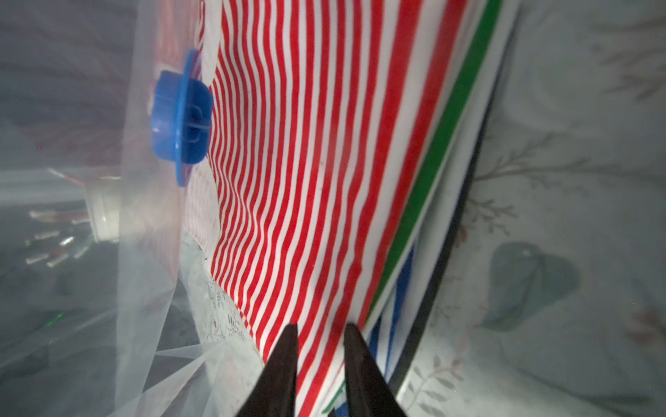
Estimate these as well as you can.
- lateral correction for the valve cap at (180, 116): left
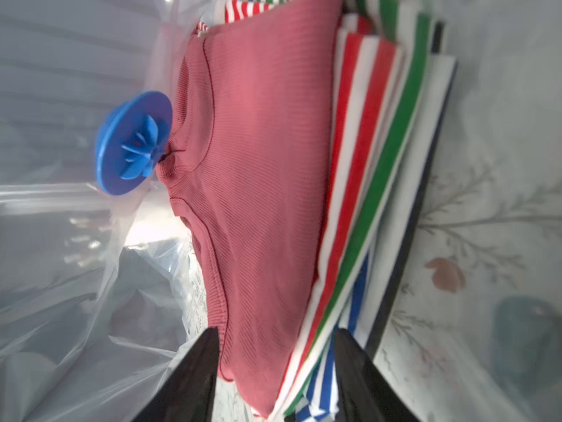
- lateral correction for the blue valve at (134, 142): left
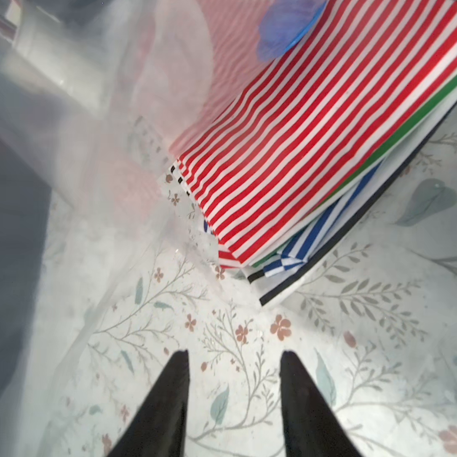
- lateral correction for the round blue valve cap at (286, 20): right
